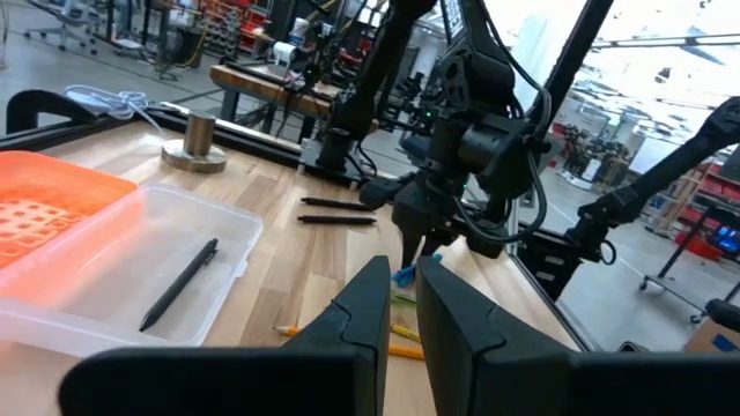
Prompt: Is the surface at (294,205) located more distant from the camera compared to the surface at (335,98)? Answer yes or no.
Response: no

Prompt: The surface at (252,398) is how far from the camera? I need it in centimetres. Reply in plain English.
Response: Estimated at 3.5 cm.

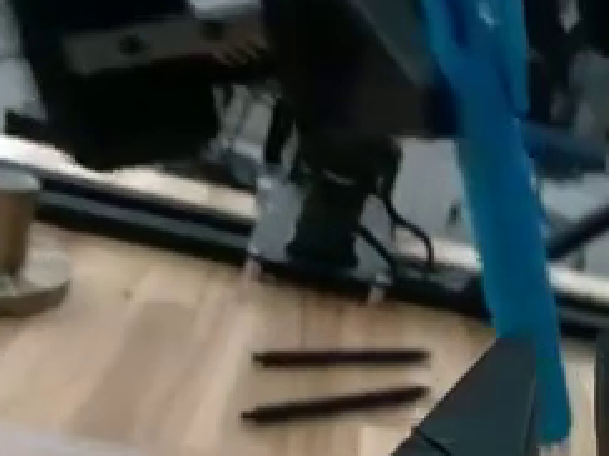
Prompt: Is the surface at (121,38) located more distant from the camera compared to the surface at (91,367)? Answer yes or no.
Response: no

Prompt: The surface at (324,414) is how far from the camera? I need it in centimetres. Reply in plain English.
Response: Estimated at 54.7 cm.

